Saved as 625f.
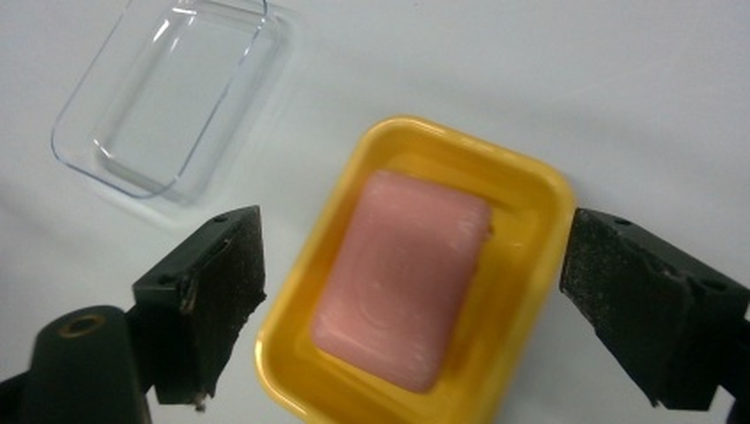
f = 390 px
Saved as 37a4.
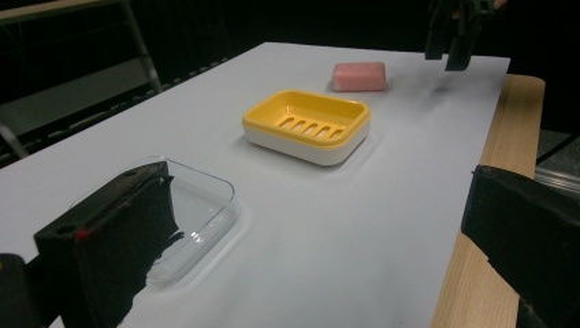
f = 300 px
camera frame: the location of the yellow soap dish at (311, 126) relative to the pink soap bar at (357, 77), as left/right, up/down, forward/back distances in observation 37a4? 0.072 metres left / 0.080 metres down / 0.070 metres back
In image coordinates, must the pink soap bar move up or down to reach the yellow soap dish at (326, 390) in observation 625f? Down
